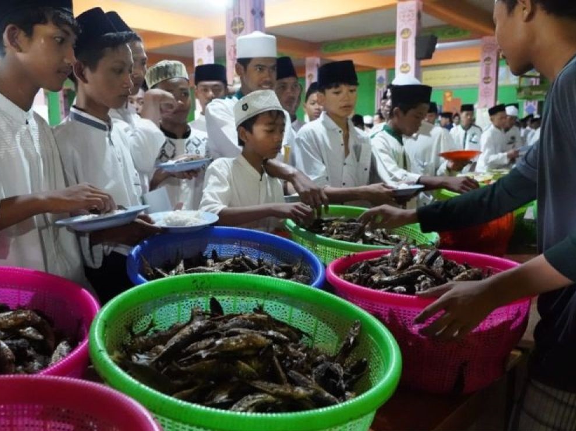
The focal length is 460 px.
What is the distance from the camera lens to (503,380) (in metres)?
1.69

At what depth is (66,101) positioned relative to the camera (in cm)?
1440

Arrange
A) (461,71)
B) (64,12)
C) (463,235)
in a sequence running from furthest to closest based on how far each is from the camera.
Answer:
(461,71), (463,235), (64,12)

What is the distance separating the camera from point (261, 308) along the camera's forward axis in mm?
1361

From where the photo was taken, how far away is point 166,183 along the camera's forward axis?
3391 millimetres

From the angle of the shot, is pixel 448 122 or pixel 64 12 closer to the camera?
pixel 64 12

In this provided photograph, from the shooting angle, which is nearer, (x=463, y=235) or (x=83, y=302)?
(x=83, y=302)

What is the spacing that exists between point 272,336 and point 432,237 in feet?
4.29

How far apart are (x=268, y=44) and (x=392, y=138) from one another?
4.24 feet

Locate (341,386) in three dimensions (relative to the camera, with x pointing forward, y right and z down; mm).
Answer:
(1103, 126, 406)

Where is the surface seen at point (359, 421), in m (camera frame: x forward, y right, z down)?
(0.83, 0.13, 0.37)

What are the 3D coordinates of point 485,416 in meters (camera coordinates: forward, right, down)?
(1.67, 0.70, 0.72)

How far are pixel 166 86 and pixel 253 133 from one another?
1.70m

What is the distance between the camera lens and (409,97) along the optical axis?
13.1ft

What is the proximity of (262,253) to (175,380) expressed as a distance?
106 centimetres

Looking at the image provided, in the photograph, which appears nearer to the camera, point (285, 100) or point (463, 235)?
point (463, 235)

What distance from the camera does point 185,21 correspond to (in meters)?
11.8

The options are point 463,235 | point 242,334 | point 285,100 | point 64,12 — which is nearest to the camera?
point 242,334

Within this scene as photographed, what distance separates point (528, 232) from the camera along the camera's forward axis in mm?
4010

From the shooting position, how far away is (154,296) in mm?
1290

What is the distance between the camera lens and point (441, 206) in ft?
6.64

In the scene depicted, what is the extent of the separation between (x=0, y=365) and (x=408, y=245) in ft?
4.71

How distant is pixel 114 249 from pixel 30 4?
3.29 ft
